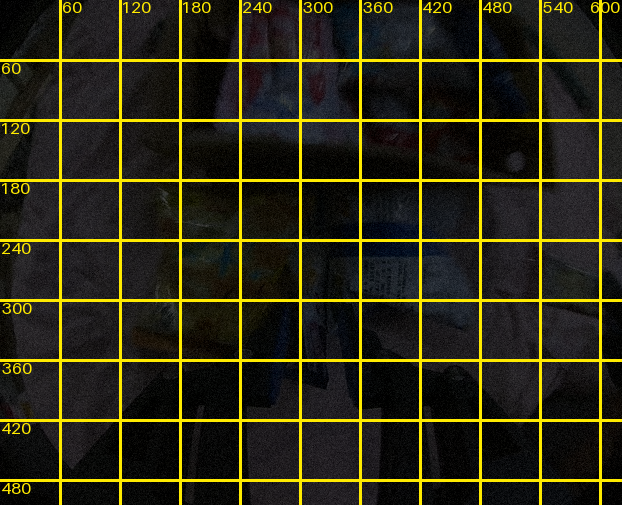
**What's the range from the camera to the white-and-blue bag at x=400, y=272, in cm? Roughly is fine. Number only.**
11

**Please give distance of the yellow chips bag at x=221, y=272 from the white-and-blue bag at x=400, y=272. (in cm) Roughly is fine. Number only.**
8

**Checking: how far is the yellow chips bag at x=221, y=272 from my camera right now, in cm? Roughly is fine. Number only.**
10

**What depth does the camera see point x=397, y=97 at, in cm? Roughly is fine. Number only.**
14

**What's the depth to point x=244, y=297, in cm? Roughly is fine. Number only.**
10

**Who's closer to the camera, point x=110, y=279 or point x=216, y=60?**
point x=216, y=60

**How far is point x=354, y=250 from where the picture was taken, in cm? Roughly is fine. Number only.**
12

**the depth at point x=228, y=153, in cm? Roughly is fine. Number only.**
9

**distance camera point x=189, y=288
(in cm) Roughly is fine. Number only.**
9

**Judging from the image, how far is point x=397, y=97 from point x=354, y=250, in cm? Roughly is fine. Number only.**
12

